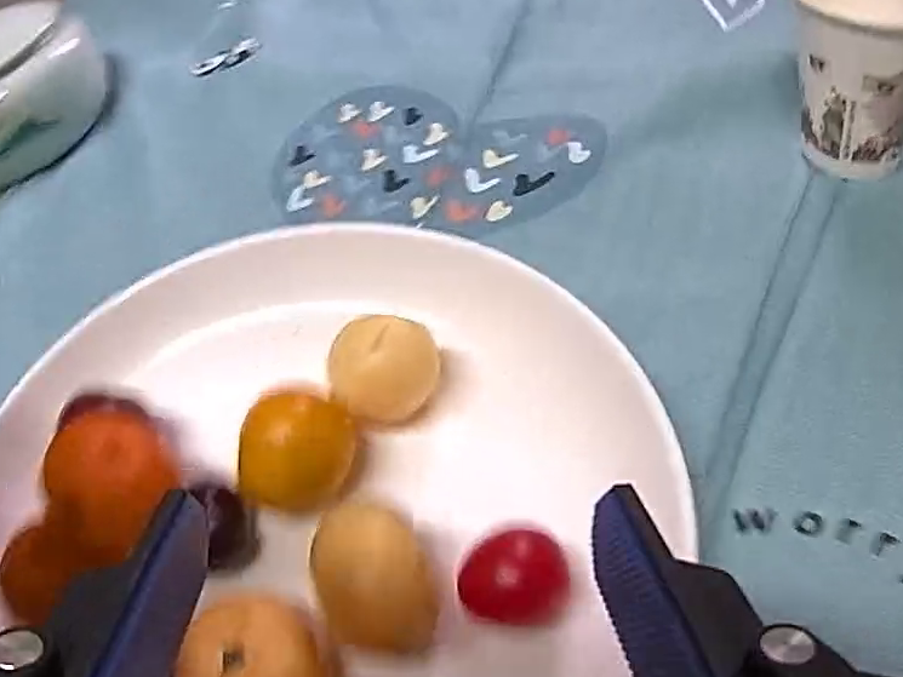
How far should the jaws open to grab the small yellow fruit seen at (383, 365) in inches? approximately 1.4 inches
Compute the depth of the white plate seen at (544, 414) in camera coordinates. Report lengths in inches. approximately 9.4 inches
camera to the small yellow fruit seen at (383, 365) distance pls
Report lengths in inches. approximately 9.5 inches
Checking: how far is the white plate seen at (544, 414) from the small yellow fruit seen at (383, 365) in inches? approximately 2.2 inches
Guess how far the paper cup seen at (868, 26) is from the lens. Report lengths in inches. approximately 9.5 inches
